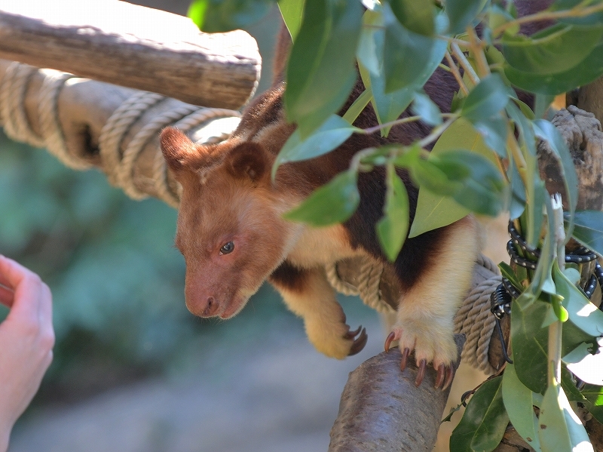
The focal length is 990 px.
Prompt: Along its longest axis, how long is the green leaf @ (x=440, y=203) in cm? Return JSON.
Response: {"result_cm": 10.0}

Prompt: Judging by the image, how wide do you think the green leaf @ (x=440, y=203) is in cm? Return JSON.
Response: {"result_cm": 5.4}

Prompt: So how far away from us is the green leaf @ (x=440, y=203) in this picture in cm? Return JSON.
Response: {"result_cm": 81.2}

